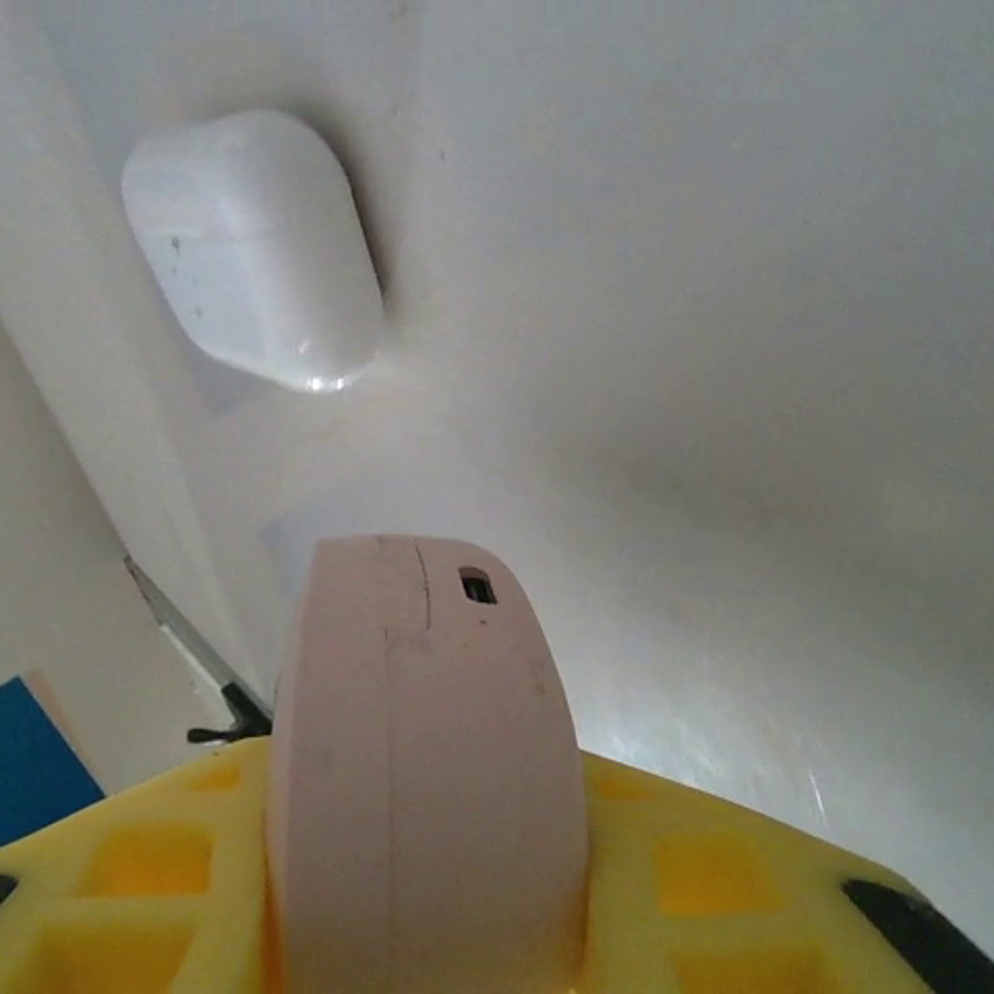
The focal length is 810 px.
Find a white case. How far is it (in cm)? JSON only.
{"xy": [253, 249], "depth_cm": 11.8}
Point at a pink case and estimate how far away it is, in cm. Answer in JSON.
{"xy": [415, 767], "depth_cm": 6.6}
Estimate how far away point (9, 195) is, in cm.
33.3
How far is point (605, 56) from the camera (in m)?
0.077
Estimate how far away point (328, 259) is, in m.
0.118
